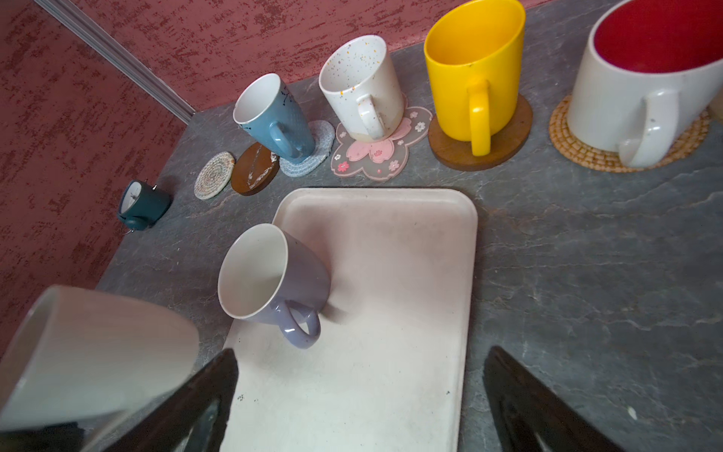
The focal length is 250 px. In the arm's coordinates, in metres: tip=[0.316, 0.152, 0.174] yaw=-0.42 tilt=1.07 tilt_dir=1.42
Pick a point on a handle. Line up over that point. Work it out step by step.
Handle: at (302, 339)
Spot straight below the gripper: (438, 378)
Error right in the image ≈ -0.098 m
Error up in the image ≈ 0.026 m
Image right, in the arm's axes = (cos(yaw), sin(yaw)) = (cos(-0.42), sin(-0.42)) = (0.913, -0.408)
Image up, in the arm's axes = (-sin(yaw), cos(yaw)) = (0.408, 0.913)
Move = error right × image right + error up × image up = -0.098 × (0.913, -0.408) + 0.026 × (0.408, 0.913) = (-0.079, 0.064) m
New position = tip + move = (0.316, 0.152) + (-0.079, 0.064) = (0.237, 0.216) m
Length of the move = √((-0.079)² + 0.064²) = 0.102 m
Already lined up (within 0.02 m)? 0.102 ≥ 0.02, so no
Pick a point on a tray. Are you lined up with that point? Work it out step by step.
Tray: at (367, 391)
Spot straight below the gripper: (438, 378)
Error right in the image ≈ -0.066 m
Error up in the image ≈ -0.010 m
Image right, in the arm's axes = (cos(yaw), sin(yaw)) = (cos(-0.42), sin(-0.42)) = (0.913, -0.408)
Image up, in the arm's axes = (-sin(yaw), cos(yaw)) = (0.408, 0.913)
Move = error right × image right + error up × image up = -0.066 × (0.913, -0.408) + (-0.010) × (0.408, 0.913) = (-0.064, 0.018) m
New position = tip + move = (0.316, 0.152) + (-0.064, 0.018) = (0.252, 0.170) m
Length of the move = √((-0.064)² + 0.018²) = 0.066 m
Lined up (within 0.02 m)? 0.066 ≥ 0.02, so no
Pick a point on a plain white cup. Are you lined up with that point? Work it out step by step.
Plain white cup: at (372, 101)
Spot straight below the gripper: (438, 378)
Error right in the image ≈ -0.019 m
Error up in the image ≈ 0.258 m
Image right, in the arm's axes = (cos(yaw), sin(yaw)) = (cos(-0.42), sin(-0.42)) = (0.913, -0.408)
Image up, in the arm's axes = (-sin(yaw), cos(yaw)) = (0.408, 0.913)
Move = error right × image right + error up × image up = -0.019 × (0.913, -0.408) + 0.258 × (0.408, 0.913) = (0.088, 0.243) m
New position = tip + move = (0.316, 0.152) + (0.088, 0.243) = (0.404, 0.395) m
Length of the move = √(0.088² + 0.243²) = 0.258 m
Lined up (within 0.02 m)? 0.258 ≥ 0.02, so no
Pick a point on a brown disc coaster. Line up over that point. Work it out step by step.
Brown disc coaster: at (453, 153)
Spot straight below the gripper: (438, 378)
Error right in the image ≈ 0.053 m
Error up in the image ≈ 0.210 m
Image right, in the arm's axes = (cos(yaw), sin(yaw)) = (cos(-0.42), sin(-0.42)) = (0.913, -0.408)
Image up, in the arm's axes = (-sin(yaw), cos(yaw)) = (0.408, 0.913)
Move = error right × image right + error up × image up = 0.053 × (0.913, -0.408) + 0.210 × (0.408, 0.913) = (0.134, 0.170) m
New position = tip + move = (0.316, 0.152) + (0.134, 0.170) = (0.450, 0.322) m
Length of the move = √(0.134² + 0.170²) = 0.216 m
Already lined up (within 0.02 m)? 0.216 ≥ 0.02, so no
